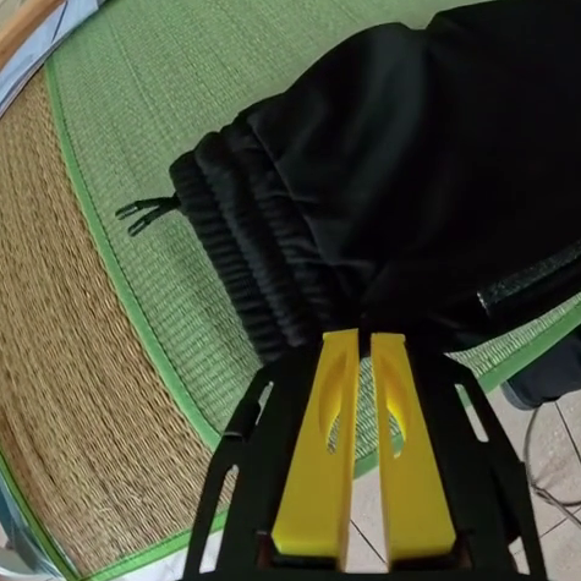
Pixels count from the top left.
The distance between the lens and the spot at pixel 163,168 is 24 centimetres.
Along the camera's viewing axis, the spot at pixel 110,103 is 26 centimetres out.
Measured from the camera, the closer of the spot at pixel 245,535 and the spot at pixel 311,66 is the spot at pixel 245,535.
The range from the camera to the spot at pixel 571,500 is 56 centimetres.
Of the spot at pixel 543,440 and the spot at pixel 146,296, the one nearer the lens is the spot at pixel 146,296.
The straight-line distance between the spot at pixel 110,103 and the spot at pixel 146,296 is 17 centimetres.
